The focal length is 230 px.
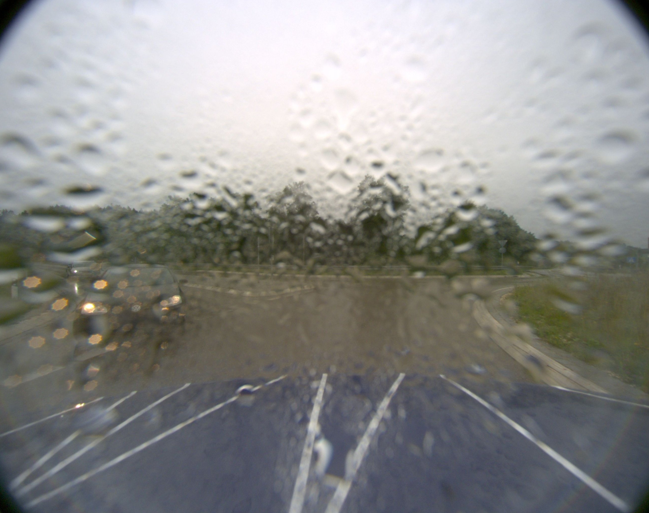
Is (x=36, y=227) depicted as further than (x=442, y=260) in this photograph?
Yes

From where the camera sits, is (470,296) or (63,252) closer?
(470,296)

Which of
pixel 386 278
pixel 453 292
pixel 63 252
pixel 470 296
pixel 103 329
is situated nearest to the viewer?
pixel 103 329

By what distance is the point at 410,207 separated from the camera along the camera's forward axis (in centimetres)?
2629

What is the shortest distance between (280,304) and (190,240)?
38.6m

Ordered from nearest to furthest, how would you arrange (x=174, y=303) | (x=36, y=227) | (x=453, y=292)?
(x=174, y=303), (x=453, y=292), (x=36, y=227)

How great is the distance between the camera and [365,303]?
8478 mm

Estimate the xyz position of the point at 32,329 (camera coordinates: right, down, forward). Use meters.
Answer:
(-7.06, 1.76, 5.55)

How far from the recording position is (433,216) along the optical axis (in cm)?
4346

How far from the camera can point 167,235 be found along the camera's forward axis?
4212 cm

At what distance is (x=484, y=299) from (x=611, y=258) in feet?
216

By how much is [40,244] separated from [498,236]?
122225mm

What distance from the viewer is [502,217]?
45252 millimetres

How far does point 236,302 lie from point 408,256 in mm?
20663

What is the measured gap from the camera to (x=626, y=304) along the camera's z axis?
486 centimetres

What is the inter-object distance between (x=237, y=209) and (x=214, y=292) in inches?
1333

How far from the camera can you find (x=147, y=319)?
4.37 metres

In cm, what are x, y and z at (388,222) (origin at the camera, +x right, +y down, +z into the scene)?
(693, -370, 2495)

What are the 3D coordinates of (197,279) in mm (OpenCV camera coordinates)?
(-8967, 1608, 16204)

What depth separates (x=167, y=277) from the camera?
595 cm

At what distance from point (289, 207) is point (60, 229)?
3100 inches

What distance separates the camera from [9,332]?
16.6ft

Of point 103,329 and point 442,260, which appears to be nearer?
point 103,329
